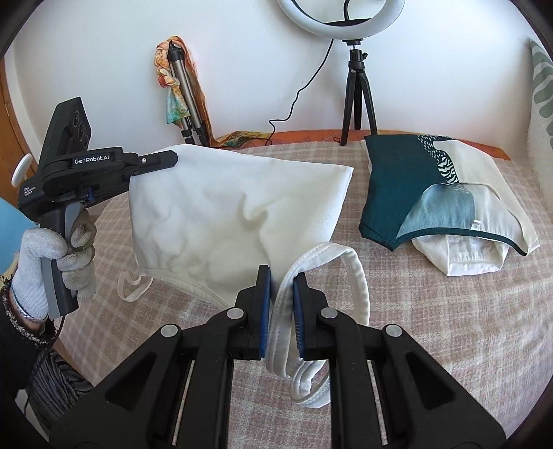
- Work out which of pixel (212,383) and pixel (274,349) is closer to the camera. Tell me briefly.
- Pixel (212,383), I think.
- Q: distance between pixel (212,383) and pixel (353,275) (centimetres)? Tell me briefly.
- About 9.3 centimeters.
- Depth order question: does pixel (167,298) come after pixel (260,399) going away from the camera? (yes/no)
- Yes.
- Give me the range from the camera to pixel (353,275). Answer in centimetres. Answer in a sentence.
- It's roughly 11.3 centimeters from the lens.
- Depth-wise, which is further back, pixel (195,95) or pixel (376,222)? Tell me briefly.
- Looks like pixel (195,95).
